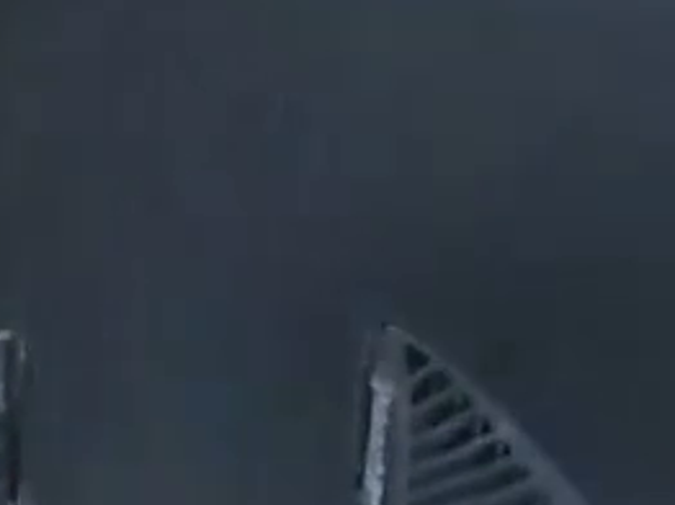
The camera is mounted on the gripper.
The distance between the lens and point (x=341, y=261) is 265 millimetres.
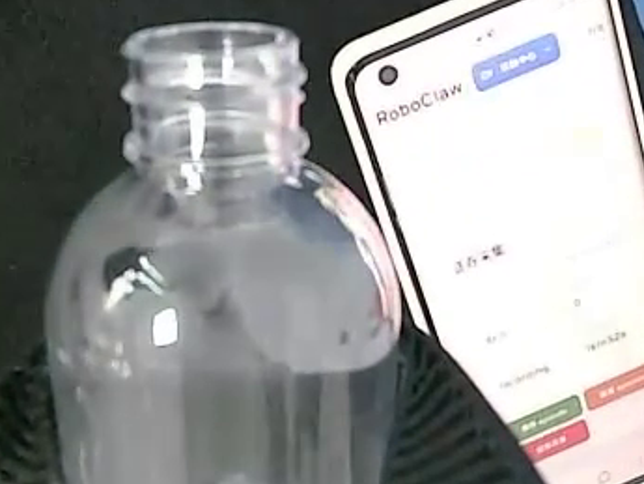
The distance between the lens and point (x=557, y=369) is 254 millimetres.
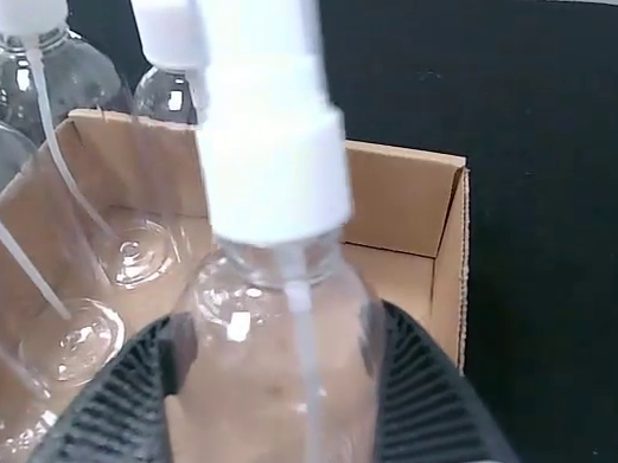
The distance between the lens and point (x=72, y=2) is 409 millimetres.
